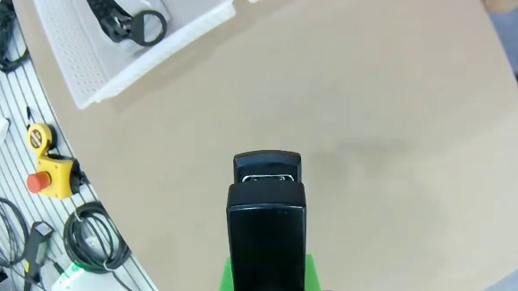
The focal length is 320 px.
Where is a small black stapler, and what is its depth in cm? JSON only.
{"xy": [265, 260], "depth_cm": 10.8}
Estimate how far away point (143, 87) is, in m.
0.386
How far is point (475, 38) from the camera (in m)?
0.318
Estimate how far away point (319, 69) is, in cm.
35.7
